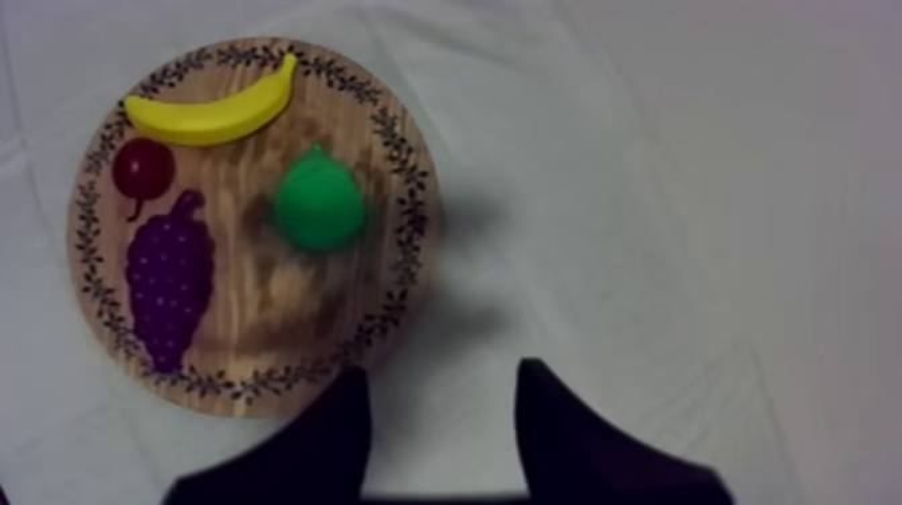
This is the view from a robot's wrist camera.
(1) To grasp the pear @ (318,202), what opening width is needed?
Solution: Approximately 6.6 cm.
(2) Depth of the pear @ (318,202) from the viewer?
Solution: Approximately 34.1 cm.
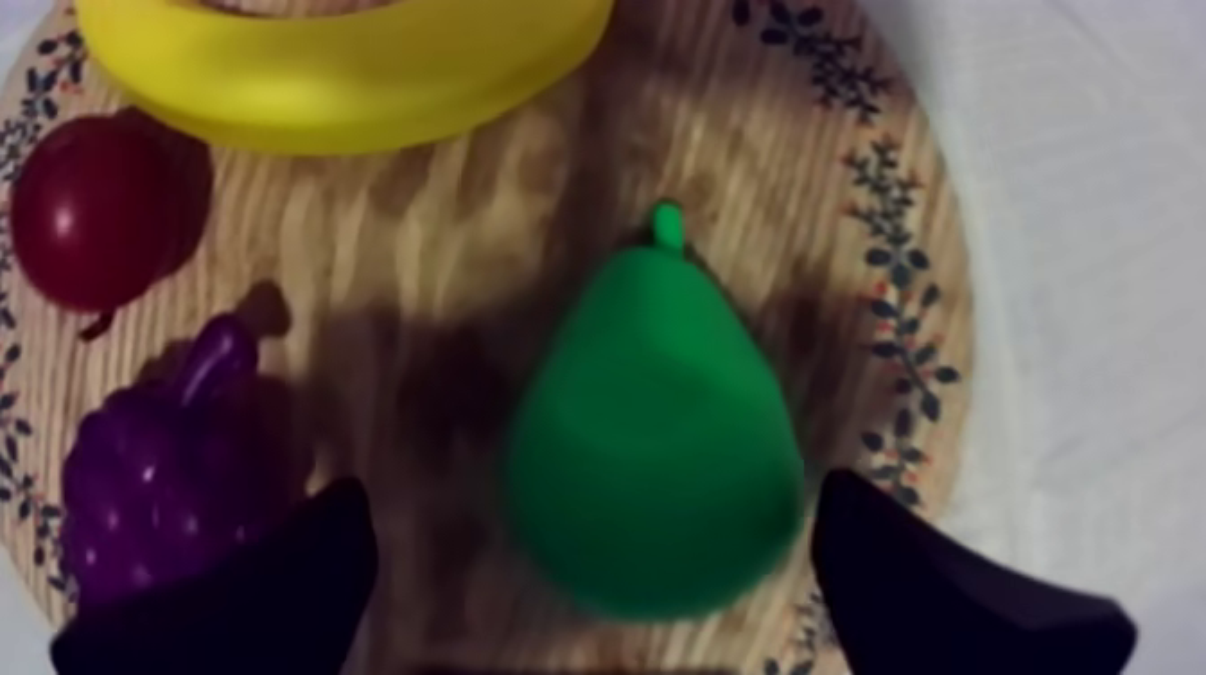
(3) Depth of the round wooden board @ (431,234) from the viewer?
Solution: Approximately 16.6 cm.
